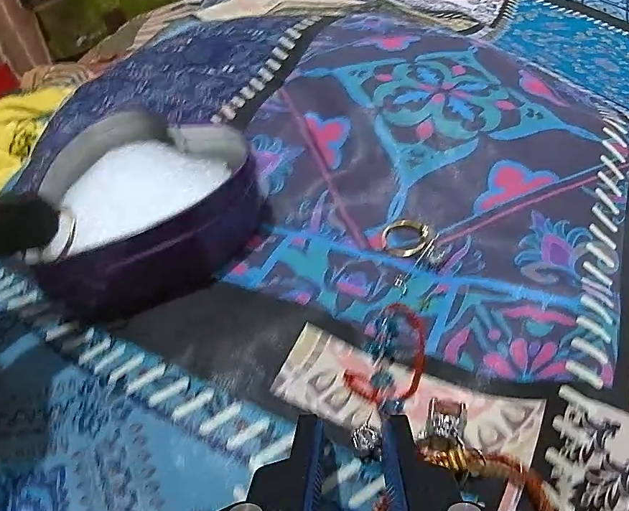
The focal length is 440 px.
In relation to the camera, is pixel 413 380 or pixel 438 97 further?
pixel 438 97

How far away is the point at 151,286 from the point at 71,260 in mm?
33

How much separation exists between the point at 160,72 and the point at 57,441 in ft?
0.83

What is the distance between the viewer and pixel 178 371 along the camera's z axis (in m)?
0.14

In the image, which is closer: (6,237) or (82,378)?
(6,237)

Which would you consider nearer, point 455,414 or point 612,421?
point 612,421

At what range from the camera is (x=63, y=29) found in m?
1.38

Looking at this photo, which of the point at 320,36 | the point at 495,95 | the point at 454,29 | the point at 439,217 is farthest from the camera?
the point at 454,29

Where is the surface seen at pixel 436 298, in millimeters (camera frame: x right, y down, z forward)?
(44, 15, 156)

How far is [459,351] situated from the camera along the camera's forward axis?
0.14 metres

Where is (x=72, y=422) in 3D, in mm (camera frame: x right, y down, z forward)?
(-86, 55, 131)

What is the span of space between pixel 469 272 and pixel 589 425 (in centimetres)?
7.6

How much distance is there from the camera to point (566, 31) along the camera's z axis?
435 millimetres

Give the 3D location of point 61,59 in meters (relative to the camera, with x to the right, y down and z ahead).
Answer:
(-1.059, -0.860, 1.514)

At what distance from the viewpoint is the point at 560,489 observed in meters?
0.09

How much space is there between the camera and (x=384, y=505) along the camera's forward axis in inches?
4.42

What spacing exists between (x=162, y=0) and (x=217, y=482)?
6.089ft

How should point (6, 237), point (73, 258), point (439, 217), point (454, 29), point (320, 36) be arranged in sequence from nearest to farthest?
point (6, 237), point (73, 258), point (439, 217), point (320, 36), point (454, 29)

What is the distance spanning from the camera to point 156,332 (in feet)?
0.51

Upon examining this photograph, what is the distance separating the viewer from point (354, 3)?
46.5 cm

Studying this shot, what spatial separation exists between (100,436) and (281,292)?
83 millimetres

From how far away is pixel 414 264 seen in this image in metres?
0.17

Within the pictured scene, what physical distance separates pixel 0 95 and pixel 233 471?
1335 mm
